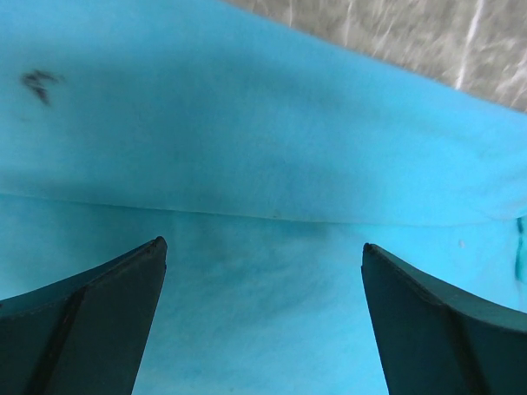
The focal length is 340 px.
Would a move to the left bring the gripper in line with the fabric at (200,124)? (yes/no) yes
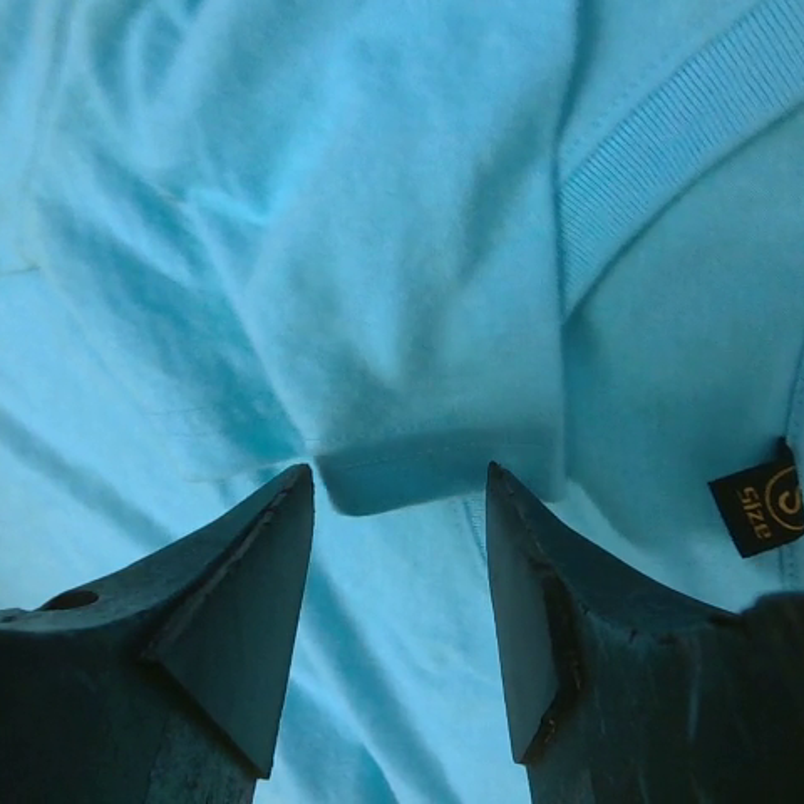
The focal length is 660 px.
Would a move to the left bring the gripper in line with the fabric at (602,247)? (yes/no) no
